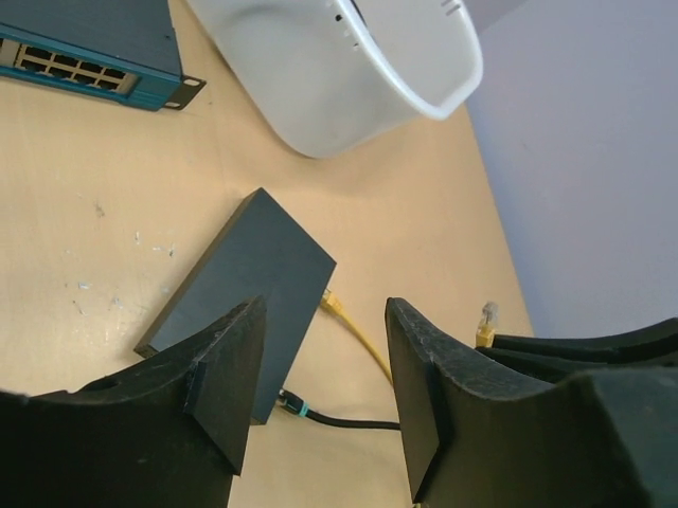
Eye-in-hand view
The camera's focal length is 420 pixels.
<question>How much farther than the point at <235, 326> is the point at <289, 382> from the camera?</question>
<answer>22.5 centimetres.</answer>
<question>Which has the lower depth value, the box at <249, 286> or the point at <12, 203>?</question>
<answer>The point at <12, 203>.</answer>
<question>Depth to the point at <100, 182>, please.</question>
<answer>27.3 centimetres.</answer>
<question>please estimate depth for the point at <570, 217></question>
<answer>72.8 centimetres.</answer>
<question>Looking at this photo, what's the depth of the point at <24, 132>?</question>
<answer>24.9 centimetres.</answer>
<question>At what distance from the camera does the point at <40, 304> appear?</question>
<answer>23.1 centimetres.</answer>
<question>Roughly how far is the point at <289, 382> from the box at <249, 286> in the actual scene?</question>
<answer>9.0 centimetres.</answer>
